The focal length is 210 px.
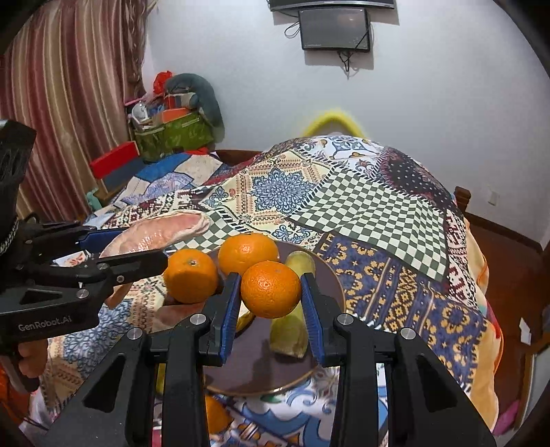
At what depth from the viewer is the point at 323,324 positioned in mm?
77

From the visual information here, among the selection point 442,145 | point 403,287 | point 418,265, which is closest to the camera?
point 403,287

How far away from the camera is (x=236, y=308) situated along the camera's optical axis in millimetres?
99

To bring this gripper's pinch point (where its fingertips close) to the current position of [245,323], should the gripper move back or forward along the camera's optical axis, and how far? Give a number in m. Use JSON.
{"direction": "forward", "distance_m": 0.064}

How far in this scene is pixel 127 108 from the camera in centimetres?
135.0

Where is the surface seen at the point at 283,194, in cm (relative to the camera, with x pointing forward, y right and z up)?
(40.5, 2.7, 6.5)

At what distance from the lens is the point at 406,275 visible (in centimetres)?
23.5

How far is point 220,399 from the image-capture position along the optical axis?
0.139 metres

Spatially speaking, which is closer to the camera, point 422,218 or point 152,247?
point 152,247

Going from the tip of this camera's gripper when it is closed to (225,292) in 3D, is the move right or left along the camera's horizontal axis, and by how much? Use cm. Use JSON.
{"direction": "left", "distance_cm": 2.2}

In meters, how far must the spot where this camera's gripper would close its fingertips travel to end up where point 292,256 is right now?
0.098

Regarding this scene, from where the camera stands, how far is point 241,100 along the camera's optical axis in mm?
1349

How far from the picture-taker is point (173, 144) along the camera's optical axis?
4.360 ft

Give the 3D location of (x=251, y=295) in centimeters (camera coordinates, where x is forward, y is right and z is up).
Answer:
(10.6, -0.9, -3.4)

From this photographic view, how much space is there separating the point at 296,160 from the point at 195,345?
0.450 meters

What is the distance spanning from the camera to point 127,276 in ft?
0.333

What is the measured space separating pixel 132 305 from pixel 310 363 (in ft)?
0.711

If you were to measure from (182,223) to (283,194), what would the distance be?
28.3 cm

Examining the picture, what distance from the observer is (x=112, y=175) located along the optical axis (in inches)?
33.91

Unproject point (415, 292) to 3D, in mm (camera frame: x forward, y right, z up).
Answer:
(195, 169, -74)

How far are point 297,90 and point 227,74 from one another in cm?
55.0

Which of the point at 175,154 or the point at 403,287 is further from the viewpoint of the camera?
the point at 175,154

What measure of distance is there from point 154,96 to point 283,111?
3.834ft

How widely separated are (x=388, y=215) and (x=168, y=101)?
167.1 centimetres

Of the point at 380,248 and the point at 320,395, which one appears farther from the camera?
the point at 380,248

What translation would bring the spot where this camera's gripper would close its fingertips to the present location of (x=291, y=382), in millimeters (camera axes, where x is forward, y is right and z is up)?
(6, 17, -85)

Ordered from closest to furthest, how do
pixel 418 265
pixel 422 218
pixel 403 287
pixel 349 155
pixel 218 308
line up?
pixel 218 308, pixel 403 287, pixel 418 265, pixel 422 218, pixel 349 155
